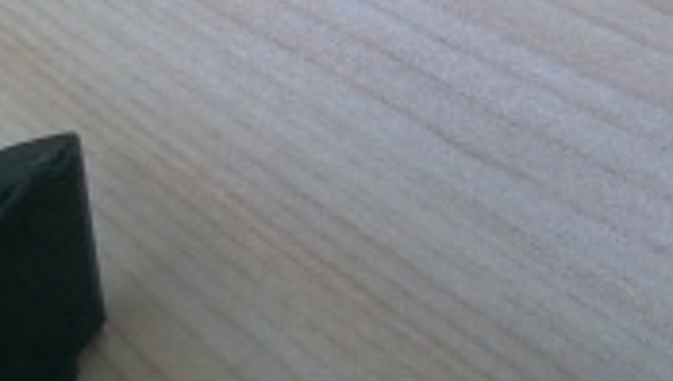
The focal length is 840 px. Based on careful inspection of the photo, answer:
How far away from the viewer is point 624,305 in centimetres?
9.5

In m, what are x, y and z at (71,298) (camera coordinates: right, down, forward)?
(-0.024, 0.010, 0.082)

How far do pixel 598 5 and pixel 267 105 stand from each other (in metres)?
0.047

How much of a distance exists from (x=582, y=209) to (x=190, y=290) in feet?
0.156

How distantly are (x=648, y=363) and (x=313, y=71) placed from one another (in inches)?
2.15

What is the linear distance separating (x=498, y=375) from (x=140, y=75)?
0.059 meters

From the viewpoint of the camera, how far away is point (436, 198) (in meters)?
0.102

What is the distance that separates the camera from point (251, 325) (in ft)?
0.327

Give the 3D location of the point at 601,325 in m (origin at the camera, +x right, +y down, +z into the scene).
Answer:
(0.030, 0.015, 0.095)

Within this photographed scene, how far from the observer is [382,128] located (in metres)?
0.107

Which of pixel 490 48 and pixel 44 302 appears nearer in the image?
pixel 44 302

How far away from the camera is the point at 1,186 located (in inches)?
2.88

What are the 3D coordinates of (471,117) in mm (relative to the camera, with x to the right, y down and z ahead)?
(17, -9, 106)

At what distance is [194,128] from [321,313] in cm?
2.9

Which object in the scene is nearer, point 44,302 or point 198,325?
point 44,302

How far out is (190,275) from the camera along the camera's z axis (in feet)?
0.337

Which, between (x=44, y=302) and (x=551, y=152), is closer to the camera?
(x=44, y=302)

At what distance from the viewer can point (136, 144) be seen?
10.9 cm

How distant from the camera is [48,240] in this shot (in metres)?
0.077

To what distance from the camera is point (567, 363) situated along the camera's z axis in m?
0.094
